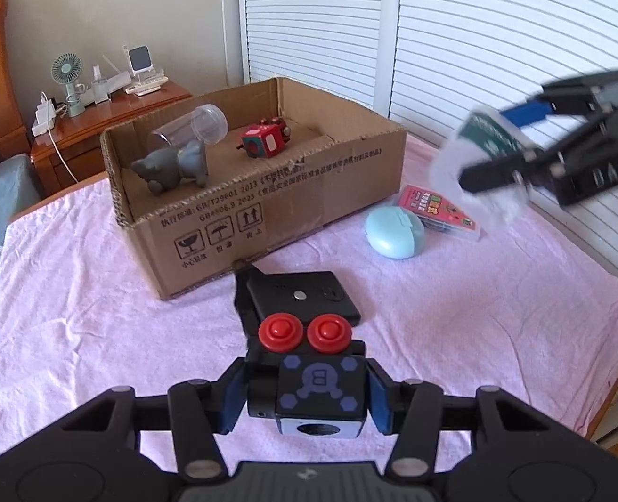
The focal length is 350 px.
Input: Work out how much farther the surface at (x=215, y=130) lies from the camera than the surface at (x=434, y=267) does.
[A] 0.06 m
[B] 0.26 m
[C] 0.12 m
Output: C
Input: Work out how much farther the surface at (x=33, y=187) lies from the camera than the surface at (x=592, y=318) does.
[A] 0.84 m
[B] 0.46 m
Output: B
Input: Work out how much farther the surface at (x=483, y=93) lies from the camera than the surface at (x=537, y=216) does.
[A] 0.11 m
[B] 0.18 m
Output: B
